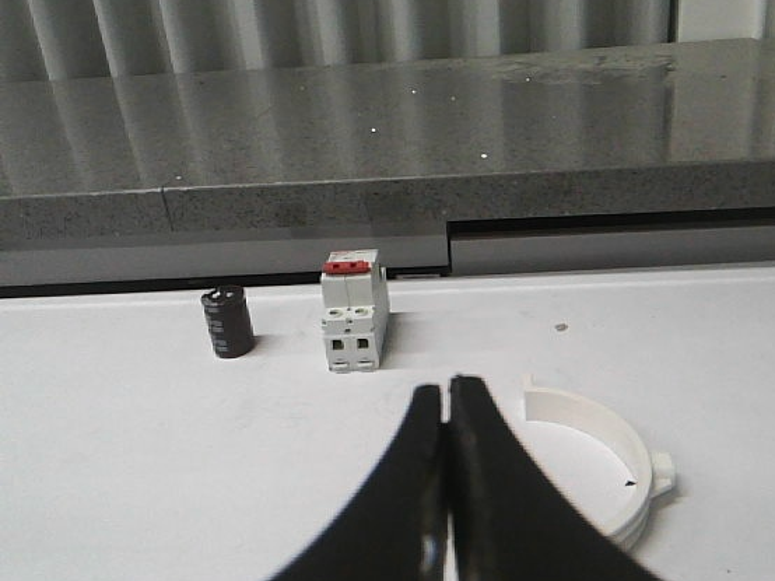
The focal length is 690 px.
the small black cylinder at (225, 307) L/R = left
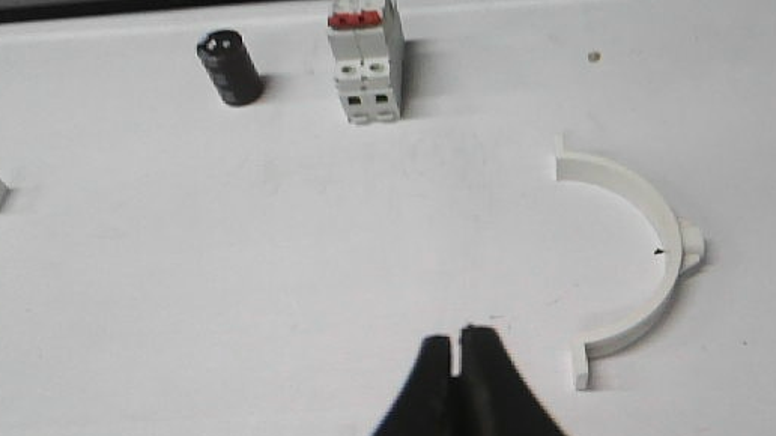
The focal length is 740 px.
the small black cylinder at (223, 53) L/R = left
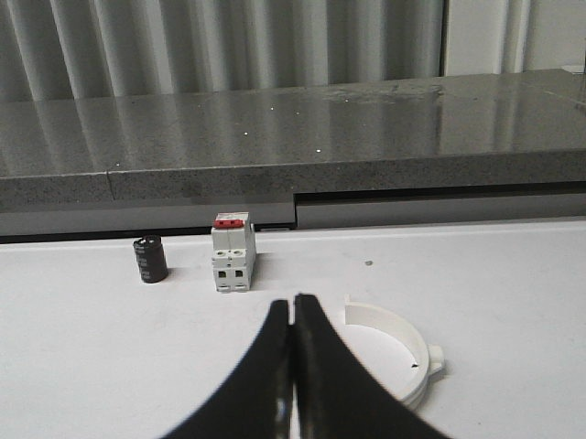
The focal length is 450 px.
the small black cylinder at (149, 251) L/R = left
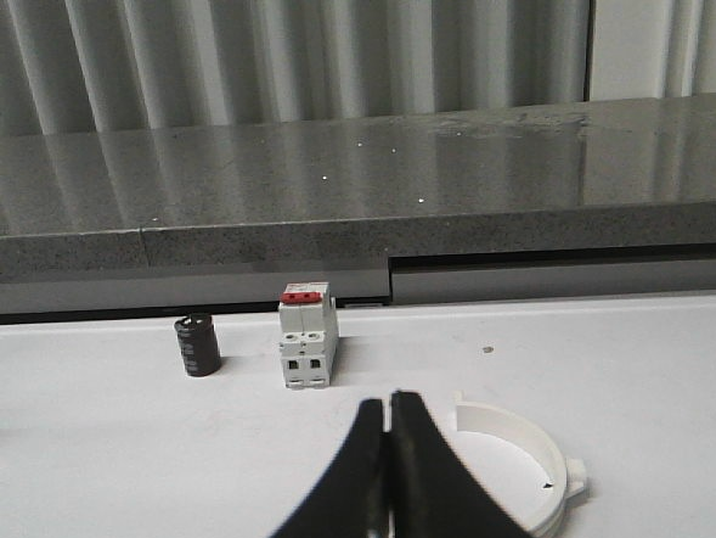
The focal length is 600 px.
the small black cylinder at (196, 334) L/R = left
